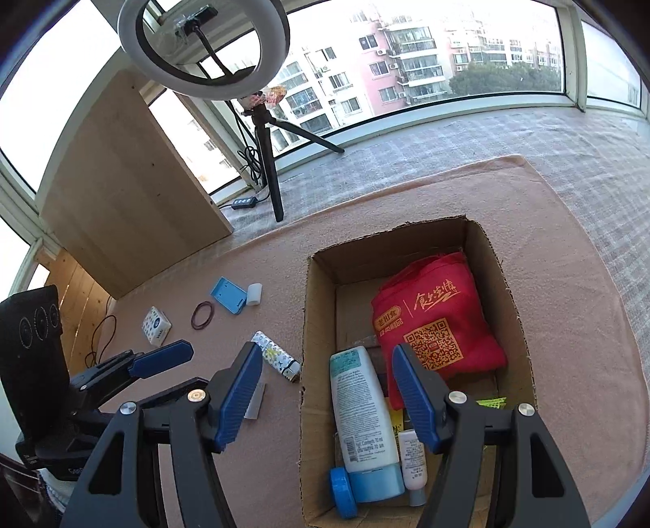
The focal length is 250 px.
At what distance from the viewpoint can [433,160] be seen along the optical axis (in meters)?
0.349

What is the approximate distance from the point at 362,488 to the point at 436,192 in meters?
0.353

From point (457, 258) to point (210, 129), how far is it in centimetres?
45.3

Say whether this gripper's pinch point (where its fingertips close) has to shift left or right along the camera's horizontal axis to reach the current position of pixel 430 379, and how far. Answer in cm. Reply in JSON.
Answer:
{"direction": "right", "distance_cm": 3.9}

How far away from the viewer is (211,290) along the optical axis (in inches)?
15.63

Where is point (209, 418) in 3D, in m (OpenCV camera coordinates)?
(-0.038, 0.044, 0.067)

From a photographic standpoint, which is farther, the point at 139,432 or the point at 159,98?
the point at 159,98

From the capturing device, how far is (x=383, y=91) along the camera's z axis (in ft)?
1.290

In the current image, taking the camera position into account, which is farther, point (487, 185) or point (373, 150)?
point (373, 150)

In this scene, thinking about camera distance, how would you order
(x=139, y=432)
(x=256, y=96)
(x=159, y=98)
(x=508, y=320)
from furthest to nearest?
1. (x=159, y=98)
2. (x=256, y=96)
3. (x=508, y=320)
4. (x=139, y=432)

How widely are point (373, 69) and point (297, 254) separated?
1.326 ft

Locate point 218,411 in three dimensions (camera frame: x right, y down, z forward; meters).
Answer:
(-0.035, 0.042, 0.068)

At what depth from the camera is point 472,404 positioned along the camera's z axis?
0.224 feet

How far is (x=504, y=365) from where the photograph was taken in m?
0.156

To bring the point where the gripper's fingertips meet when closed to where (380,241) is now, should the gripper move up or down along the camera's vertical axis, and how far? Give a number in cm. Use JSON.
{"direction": "up", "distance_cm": 7.6}

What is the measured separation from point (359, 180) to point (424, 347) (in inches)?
12.04

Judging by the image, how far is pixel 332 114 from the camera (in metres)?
0.436

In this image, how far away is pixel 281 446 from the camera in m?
0.225

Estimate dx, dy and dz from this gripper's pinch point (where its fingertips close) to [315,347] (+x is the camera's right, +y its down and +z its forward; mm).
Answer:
(-10, 22, 92)

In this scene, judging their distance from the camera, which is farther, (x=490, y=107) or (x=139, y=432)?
(x=490, y=107)

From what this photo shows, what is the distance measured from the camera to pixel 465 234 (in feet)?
0.706

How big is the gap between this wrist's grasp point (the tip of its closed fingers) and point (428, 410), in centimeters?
6.8

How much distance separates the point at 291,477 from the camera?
0.203m

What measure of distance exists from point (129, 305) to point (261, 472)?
1.958 ft

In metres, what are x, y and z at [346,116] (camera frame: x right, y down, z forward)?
(0.042, -0.347, 0.440)

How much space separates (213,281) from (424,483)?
1.365ft

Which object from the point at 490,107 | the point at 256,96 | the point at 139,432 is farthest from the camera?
the point at 490,107
